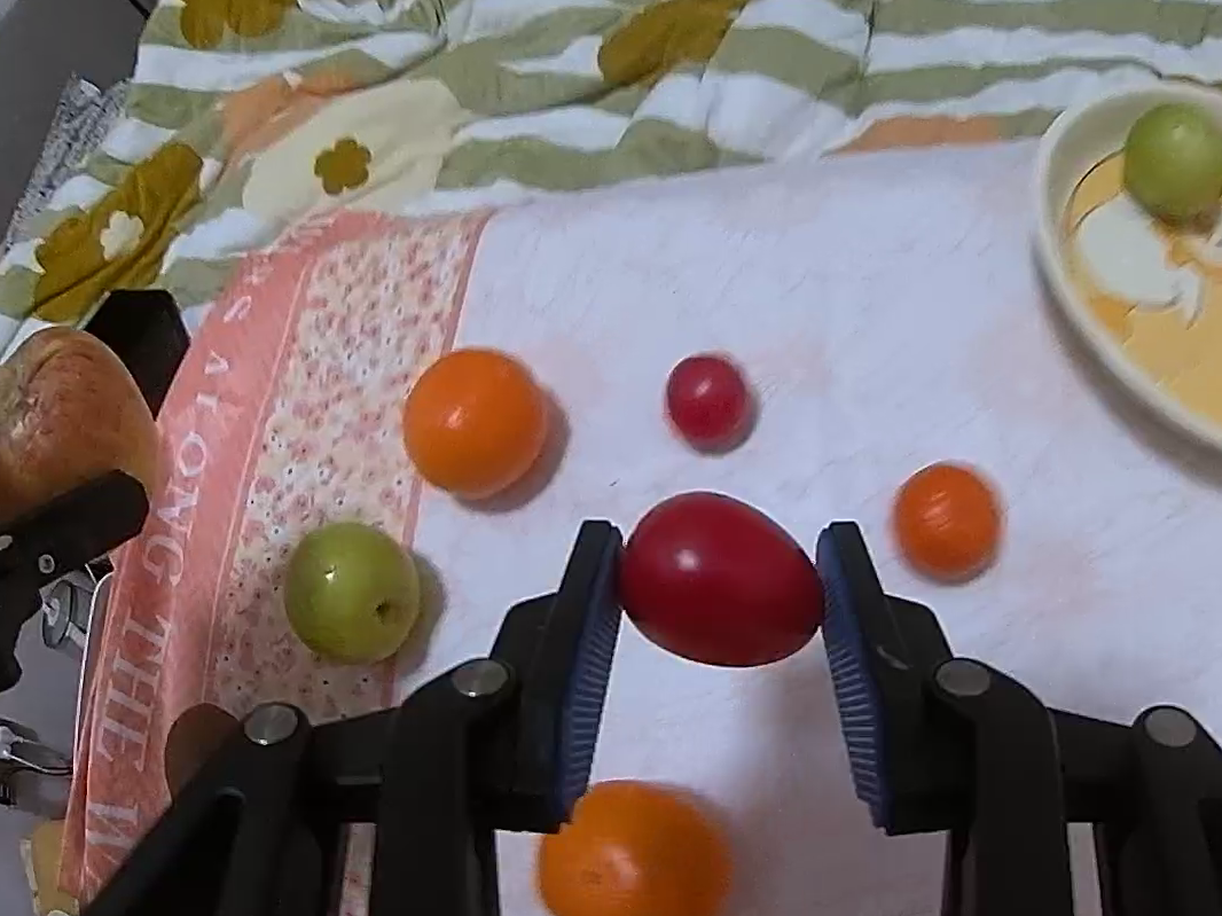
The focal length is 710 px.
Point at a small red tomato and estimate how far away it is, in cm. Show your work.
Location: (709, 397)
Opposite edges: (708, 353), (708, 451)
Apparent size = 451 - 353 = 98 px
True size ≈ 3.5 cm
Distance = focal length · true size / apparent size = 710 · 3.5 / 98 = 25.4 cm
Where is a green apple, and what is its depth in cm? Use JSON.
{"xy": [352, 582], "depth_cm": 21.4}
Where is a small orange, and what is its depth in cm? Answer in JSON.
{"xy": [632, 878], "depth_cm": 15.3}
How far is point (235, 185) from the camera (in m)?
0.685
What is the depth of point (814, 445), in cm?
25.8
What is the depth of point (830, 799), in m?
0.195
